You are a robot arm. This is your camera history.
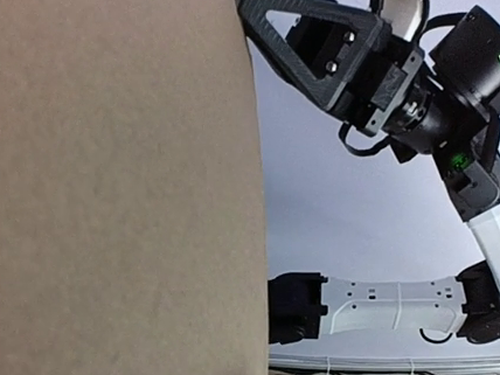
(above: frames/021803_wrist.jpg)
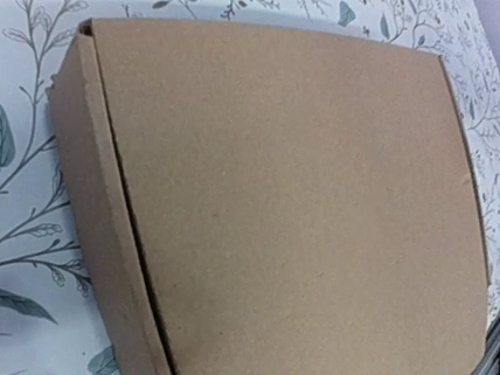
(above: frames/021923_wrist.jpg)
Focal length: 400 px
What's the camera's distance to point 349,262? around 16.4 cm
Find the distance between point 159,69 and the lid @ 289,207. around 6.7 cm
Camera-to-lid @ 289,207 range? around 14.7 cm
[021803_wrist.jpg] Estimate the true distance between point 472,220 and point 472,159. around 8.0 cm
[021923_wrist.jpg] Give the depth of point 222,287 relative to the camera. around 12.4 cm
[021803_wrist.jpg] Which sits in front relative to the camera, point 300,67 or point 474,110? point 300,67
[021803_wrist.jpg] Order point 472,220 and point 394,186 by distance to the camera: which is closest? point 472,220
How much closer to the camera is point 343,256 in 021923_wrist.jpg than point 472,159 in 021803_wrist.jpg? 11.9 cm
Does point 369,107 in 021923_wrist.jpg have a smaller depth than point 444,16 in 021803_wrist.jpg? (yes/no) yes
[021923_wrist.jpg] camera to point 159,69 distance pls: around 12.4 cm
